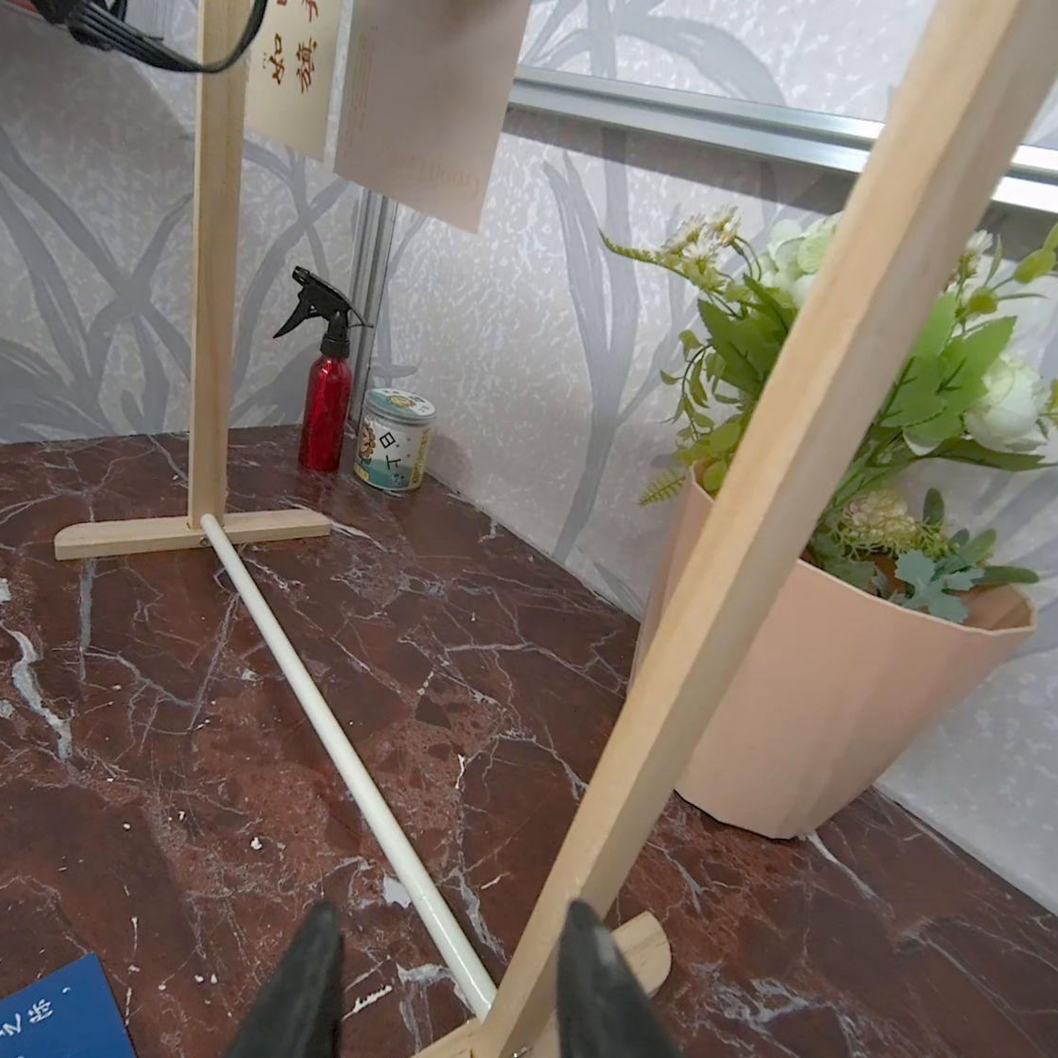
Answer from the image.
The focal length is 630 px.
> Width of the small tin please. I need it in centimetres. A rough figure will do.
8cm
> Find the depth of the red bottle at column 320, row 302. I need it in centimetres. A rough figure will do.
65cm
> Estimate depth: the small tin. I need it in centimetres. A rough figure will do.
68cm
